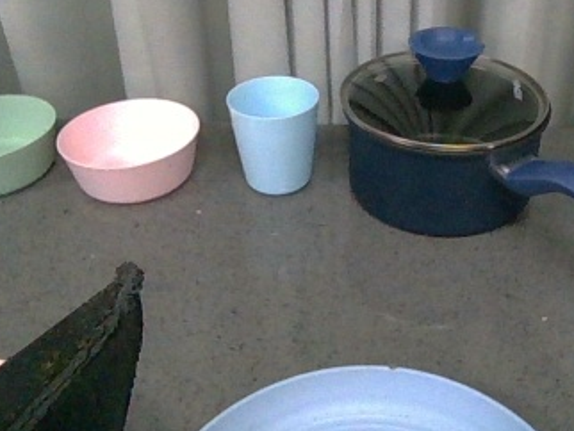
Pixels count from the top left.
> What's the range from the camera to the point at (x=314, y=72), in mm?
677
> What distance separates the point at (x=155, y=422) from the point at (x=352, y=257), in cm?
18.7
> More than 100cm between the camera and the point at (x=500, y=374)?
No.
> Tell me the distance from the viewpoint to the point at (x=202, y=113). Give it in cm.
73.8
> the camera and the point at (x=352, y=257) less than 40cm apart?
No.
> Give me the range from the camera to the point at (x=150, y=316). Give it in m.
0.508
